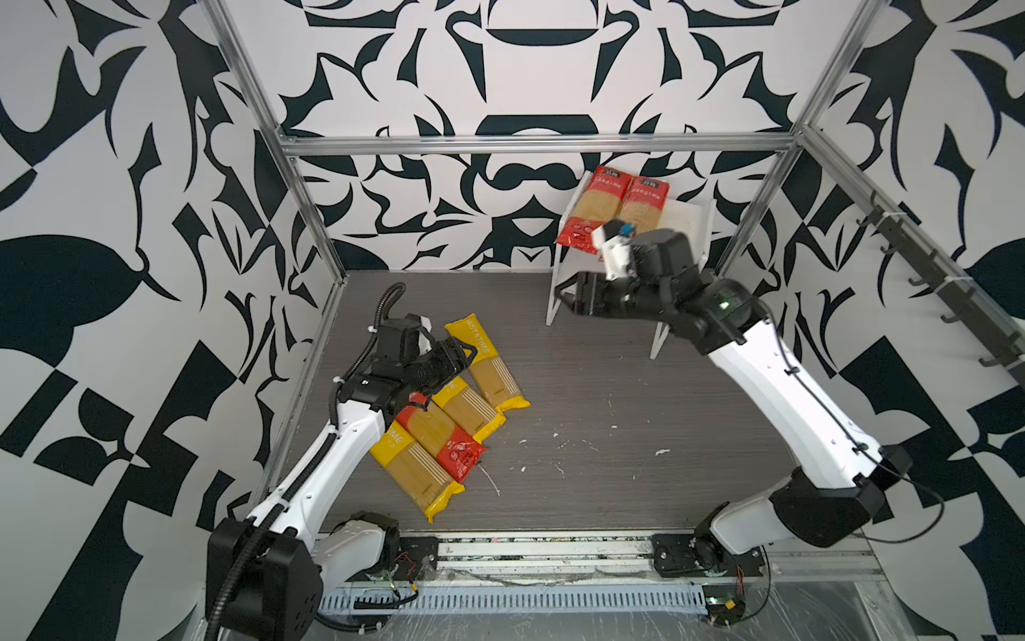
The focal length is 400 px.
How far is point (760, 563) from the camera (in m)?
0.746
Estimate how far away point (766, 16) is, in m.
0.779
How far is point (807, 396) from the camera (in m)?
0.426
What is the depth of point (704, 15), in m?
0.780
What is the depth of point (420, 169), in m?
1.021
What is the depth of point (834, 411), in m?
0.426
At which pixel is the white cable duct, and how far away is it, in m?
(520, 599), 0.719 m
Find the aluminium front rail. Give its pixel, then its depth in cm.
(624, 557), 76.6 cm
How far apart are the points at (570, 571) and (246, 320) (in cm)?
82.5
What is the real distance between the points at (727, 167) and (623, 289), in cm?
69.6
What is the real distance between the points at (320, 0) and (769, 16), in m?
0.857
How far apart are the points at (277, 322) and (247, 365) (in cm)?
13.4
